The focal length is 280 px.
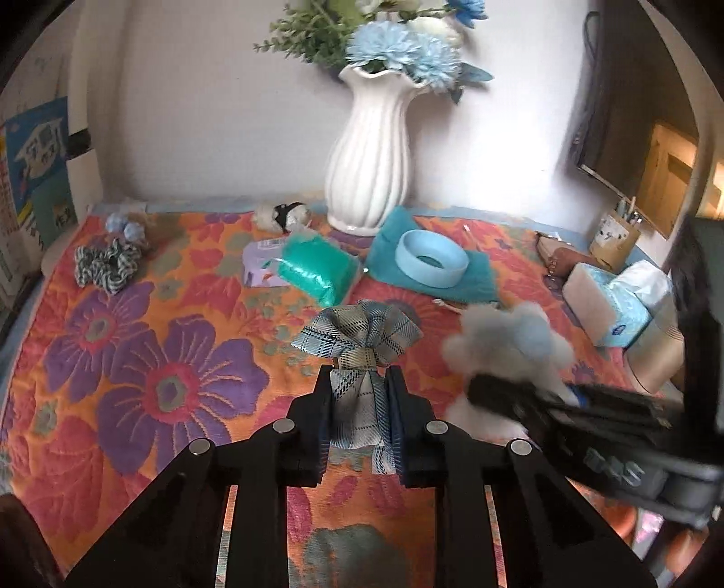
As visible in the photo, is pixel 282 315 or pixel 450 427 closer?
pixel 450 427

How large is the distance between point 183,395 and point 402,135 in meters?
0.27

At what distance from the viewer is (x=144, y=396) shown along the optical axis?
0.12 meters

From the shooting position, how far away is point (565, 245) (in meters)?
0.31

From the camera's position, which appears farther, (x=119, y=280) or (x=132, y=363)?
(x=119, y=280)

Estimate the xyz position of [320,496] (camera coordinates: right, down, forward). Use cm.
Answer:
(-1.8, 9.1, 10.7)

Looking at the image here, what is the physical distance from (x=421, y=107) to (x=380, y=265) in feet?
0.85

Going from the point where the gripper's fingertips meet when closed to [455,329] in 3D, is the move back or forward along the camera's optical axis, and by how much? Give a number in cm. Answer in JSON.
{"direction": "forward", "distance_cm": 7.4}

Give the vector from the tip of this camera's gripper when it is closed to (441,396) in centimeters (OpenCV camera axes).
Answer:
(5.1, 2.3, 2.8)

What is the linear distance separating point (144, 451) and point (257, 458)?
100 mm

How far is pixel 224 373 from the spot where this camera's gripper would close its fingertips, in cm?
7.9

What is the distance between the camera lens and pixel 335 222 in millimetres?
288

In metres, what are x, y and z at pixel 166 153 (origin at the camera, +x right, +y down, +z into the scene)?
(-0.254, -0.198, 0.264)

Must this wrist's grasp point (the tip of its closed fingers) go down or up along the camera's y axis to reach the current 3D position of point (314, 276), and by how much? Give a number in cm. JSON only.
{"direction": "up", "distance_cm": 5.1}

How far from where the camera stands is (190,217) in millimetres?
253

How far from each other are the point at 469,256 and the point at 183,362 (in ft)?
0.90

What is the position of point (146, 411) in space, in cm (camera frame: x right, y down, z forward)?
(-11.9, 6.1, 11.4)

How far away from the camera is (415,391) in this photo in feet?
0.52

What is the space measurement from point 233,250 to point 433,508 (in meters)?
0.24

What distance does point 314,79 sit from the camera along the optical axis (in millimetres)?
257

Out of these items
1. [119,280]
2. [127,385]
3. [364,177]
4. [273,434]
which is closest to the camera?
[273,434]

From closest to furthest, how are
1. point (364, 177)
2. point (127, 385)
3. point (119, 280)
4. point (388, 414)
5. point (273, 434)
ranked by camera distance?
1. point (273, 434)
2. point (388, 414)
3. point (127, 385)
4. point (119, 280)
5. point (364, 177)

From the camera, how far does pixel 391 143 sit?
0.739ft

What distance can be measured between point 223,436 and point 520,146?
0.56 meters

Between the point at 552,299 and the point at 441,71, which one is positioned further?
the point at 552,299

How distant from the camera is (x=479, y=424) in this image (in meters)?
0.14

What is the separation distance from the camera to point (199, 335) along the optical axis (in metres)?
0.16
